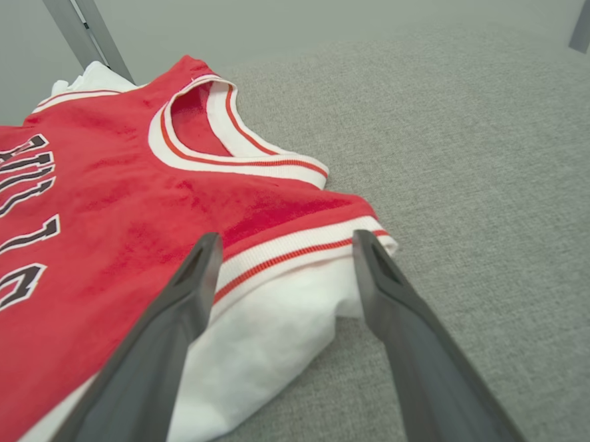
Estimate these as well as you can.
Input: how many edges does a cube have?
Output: 12
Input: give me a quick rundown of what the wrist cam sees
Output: A red jersey-style top with dark, white-edged lettering lies on a grey textured surface, with white fabric along its edges. Two dark gripper fingers reach in from the bottom, on either side of part of the striped trim and white cloth.
Input: Which lies at the greater depth: the spot at pixel (86, 371) or the spot at pixel (103, 125)?
Output: the spot at pixel (103, 125)
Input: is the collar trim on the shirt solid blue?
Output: No, it's white with a red stripe.
Input: Please determine whether the spot at pixel (404, 339) is closer to the camera than the point near (262, 335). Reply YES or NO.
Output: YES
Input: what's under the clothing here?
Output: A grey, fabric-like surface.
